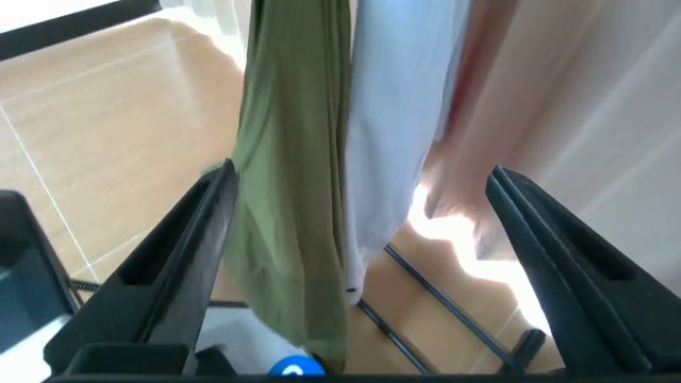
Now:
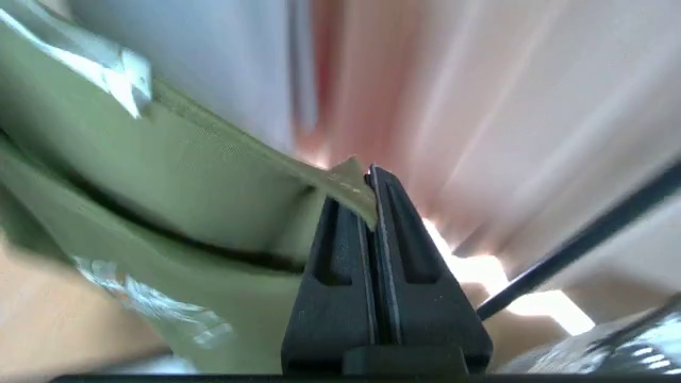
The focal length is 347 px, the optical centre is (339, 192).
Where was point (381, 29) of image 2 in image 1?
[547, 48]
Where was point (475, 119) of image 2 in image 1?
[629, 158]
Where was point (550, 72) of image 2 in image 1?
out of view
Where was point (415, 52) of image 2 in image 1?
[579, 77]
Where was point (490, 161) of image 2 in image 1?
[634, 206]
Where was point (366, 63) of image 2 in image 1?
[519, 79]
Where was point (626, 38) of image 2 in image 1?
out of view
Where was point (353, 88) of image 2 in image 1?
[496, 102]
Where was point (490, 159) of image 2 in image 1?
[634, 204]
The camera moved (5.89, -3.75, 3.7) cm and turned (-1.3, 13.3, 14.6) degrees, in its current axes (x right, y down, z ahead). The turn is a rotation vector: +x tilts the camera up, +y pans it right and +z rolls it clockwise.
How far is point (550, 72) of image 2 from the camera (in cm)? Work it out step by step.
In image 1: out of view, so can't triangulate
Estimated depth ≈ 44.6 cm
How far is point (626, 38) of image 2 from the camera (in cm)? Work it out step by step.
In image 1: out of view, so can't triangulate
Estimated depth ≈ 38.3 cm
